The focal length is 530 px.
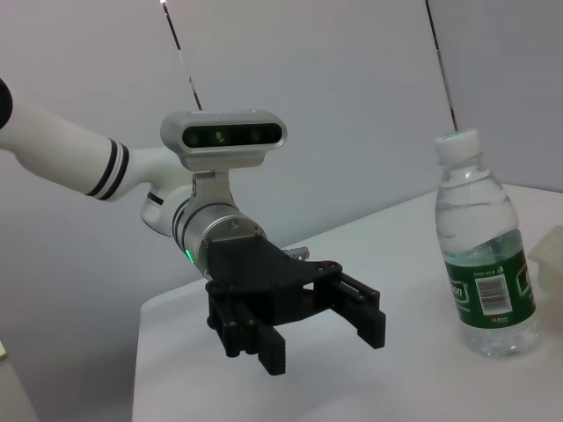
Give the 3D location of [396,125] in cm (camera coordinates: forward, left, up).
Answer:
(93.1, -19.0, 15.2)

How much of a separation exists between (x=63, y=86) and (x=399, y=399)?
652 mm

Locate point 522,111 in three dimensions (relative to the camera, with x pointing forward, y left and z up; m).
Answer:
(0.764, -0.333, 0.144)

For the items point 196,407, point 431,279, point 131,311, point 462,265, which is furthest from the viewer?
point 131,311

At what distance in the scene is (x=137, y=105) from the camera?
2.720ft

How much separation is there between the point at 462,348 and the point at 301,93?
21.41 inches

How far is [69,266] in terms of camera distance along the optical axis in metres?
0.85

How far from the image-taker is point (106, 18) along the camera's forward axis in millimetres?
789

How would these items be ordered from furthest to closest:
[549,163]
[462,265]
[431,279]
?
1. [549,163]
2. [431,279]
3. [462,265]

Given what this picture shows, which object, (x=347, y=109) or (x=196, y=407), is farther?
(x=347, y=109)

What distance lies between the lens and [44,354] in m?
0.87

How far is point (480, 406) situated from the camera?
1.257 feet

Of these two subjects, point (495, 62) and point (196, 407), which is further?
point (495, 62)

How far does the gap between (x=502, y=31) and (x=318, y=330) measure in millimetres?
488

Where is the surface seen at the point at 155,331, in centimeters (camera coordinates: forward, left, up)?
(72.5, 17.9, -16.2)

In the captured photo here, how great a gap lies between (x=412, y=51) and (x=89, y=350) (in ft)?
2.41

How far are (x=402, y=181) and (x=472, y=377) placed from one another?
571 millimetres

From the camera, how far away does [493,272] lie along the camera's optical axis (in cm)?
41.3

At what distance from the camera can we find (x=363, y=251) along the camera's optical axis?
766 mm

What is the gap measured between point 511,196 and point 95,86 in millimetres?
642

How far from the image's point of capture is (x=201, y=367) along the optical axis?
58.4cm

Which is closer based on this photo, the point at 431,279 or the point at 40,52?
the point at 431,279

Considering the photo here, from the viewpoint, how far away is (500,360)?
430 millimetres
